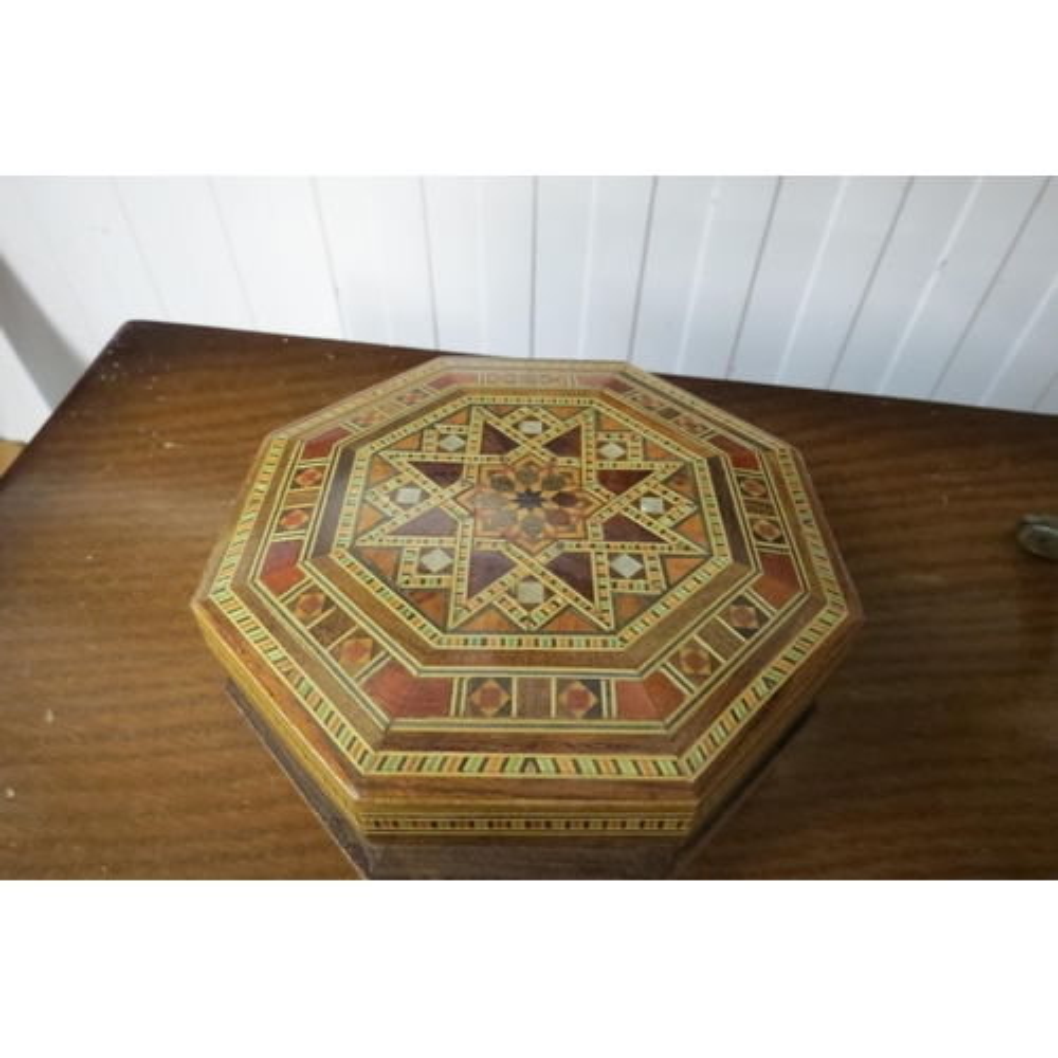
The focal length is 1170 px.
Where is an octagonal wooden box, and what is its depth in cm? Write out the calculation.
Position in the image: (523, 612)
Edge pixels: (206, 625), (853, 599)
Size in pixels = √((853 − 206)² + (625 − 599)²) = 648 px
Real size ≈ 25.0 cm
Depth = focal length × real size / size in pixels = 1170 × 25.0 / 648 = 45.1 cm
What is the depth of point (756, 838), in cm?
45.3
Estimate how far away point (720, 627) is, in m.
0.450
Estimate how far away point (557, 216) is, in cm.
64.1
